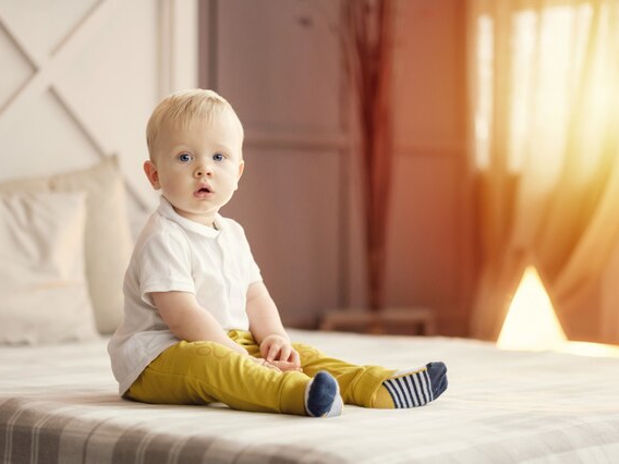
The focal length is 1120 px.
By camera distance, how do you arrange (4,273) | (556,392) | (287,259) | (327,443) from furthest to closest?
(287,259) > (4,273) > (556,392) > (327,443)

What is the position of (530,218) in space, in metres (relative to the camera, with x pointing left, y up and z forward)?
(-0.84, 0.05, 4.24)

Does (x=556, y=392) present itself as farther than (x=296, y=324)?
No

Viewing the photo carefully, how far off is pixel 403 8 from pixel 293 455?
11.0ft

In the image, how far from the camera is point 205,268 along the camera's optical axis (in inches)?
69.4

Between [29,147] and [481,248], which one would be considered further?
[481,248]

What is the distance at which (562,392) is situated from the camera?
1911 millimetres

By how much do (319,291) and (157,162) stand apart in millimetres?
2449

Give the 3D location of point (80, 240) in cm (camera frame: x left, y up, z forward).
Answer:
(59, -2, 285)

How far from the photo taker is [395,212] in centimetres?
442

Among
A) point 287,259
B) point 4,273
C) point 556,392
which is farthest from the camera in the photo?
point 287,259

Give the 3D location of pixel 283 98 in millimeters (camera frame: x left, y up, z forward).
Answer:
(92, 481, 4015)

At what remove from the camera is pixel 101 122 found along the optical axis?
327 centimetres

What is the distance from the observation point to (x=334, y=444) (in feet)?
4.20

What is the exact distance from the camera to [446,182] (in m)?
4.60

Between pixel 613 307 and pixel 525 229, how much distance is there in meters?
0.46

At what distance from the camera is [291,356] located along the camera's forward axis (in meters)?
1.74

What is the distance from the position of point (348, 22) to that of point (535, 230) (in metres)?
1.05

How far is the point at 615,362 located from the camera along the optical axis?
237 centimetres

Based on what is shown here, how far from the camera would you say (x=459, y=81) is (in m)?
4.62

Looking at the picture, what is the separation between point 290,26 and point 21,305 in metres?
1.75

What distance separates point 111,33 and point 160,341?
181cm

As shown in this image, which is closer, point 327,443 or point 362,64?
point 327,443
